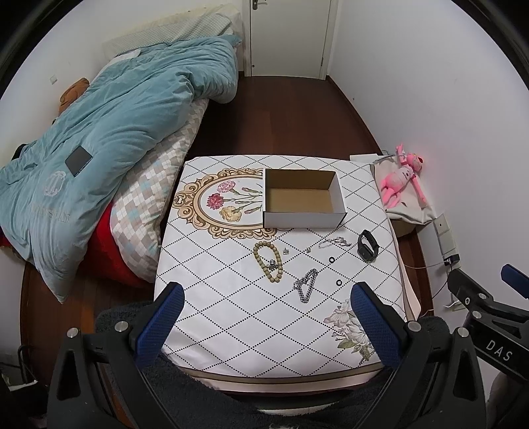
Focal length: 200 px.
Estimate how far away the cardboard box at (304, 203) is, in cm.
47.5
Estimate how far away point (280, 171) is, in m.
0.460
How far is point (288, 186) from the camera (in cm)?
50.7
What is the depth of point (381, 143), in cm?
112.6
